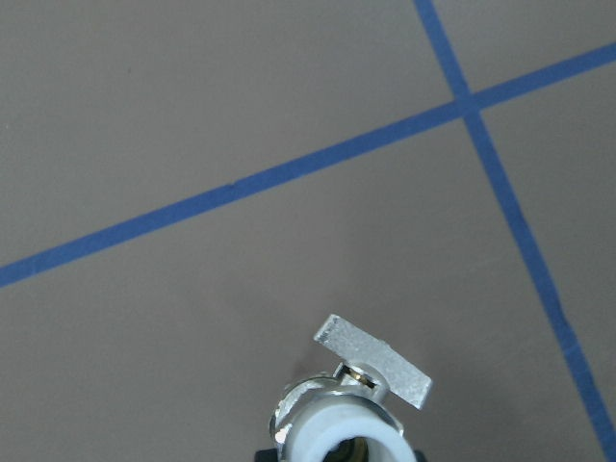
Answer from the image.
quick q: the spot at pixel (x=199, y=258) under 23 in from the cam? Yes.
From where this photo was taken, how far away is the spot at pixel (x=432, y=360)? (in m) ~0.230 m.
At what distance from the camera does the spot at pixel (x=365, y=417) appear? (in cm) ~13.6 cm.
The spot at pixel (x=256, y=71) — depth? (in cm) ~24.7 cm.
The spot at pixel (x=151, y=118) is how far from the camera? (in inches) ~9.6 in.
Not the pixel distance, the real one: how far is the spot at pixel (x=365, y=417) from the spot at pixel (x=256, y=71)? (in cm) ~18.9 cm.
